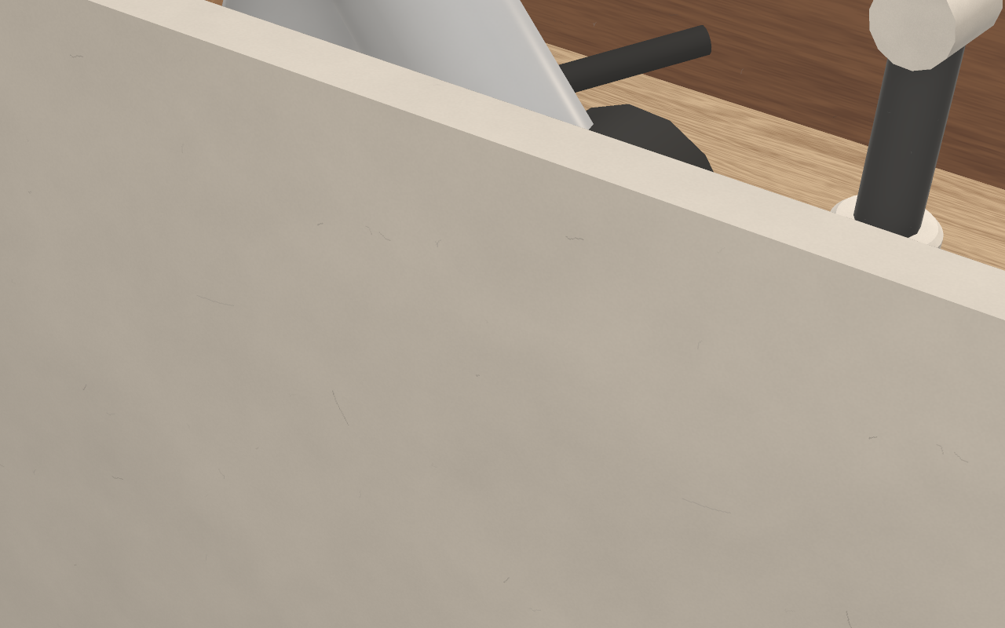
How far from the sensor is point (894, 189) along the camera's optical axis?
106.1 centimetres

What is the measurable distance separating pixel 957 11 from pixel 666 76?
2.275ft

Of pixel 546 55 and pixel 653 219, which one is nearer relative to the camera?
pixel 653 219

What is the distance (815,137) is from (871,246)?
853 millimetres

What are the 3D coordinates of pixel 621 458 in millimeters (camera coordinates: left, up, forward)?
(-33, -40, 477)

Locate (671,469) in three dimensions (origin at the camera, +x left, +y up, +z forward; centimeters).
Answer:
(-4.6, -4.3, 47.0)

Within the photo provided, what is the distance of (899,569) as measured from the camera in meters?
0.446

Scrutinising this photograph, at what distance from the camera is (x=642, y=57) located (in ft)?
3.944

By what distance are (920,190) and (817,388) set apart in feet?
2.183

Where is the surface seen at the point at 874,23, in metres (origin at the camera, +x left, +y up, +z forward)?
(-0.219, 0.171, 1.006)

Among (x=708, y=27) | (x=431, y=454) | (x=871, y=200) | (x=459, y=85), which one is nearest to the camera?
(x=431, y=454)

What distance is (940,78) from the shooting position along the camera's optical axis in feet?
3.330

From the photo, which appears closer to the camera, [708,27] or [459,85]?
[459,85]

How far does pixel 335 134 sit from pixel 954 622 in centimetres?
21.0

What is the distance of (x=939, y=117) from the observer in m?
1.034

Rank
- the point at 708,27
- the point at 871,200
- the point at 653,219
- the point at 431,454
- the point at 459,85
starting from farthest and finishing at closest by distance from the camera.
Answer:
the point at 708,27 → the point at 871,200 → the point at 459,85 → the point at 431,454 → the point at 653,219

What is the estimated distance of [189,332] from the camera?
1.792 ft

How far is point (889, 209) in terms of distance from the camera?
1.070 meters

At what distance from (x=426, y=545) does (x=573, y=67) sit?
27.72 inches

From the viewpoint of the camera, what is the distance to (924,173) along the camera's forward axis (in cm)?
105.6

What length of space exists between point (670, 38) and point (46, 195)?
2.390 feet

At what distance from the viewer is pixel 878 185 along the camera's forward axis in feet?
3.495
